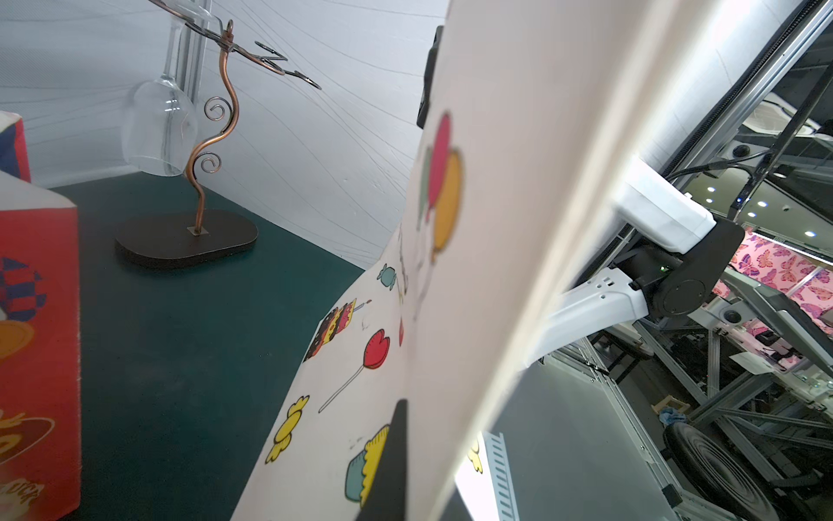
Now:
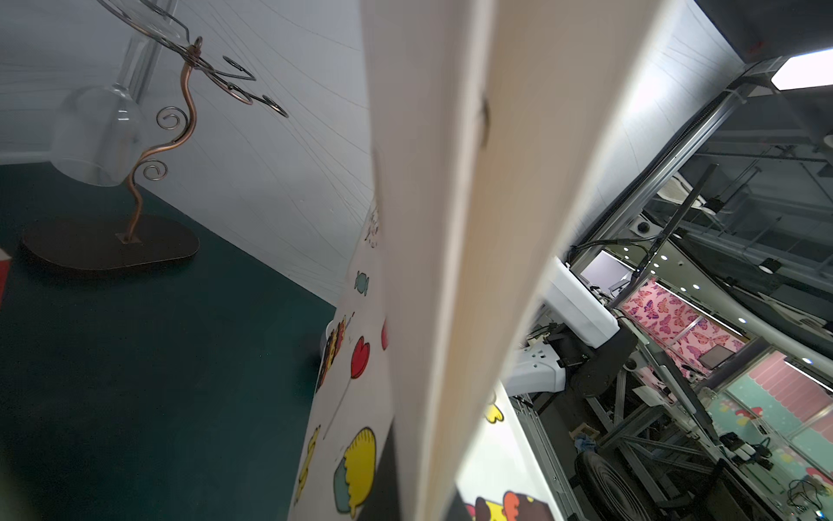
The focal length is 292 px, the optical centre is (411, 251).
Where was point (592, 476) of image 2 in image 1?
[687, 448]
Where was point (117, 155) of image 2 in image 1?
[174, 144]
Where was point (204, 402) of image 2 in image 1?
[276, 370]
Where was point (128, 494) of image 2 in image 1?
[221, 448]
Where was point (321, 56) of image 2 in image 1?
[347, 26]
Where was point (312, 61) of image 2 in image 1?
[338, 33]
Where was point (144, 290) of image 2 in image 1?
[215, 274]
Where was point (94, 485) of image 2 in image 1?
[193, 439]
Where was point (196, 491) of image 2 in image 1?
hidden
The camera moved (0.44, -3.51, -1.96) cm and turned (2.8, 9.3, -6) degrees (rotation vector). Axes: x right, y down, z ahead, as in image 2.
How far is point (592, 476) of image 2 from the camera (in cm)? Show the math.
In image 1: (687, 448)
Lens distortion: small, but non-square pixels can throw off triangulation
Depth by eye ~ 114.0 cm
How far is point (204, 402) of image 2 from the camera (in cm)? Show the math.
In image 1: (276, 370)
Lens distortion: small, but non-square pixels can throw off triangulation
Depth by eye ~ 38.3 cm
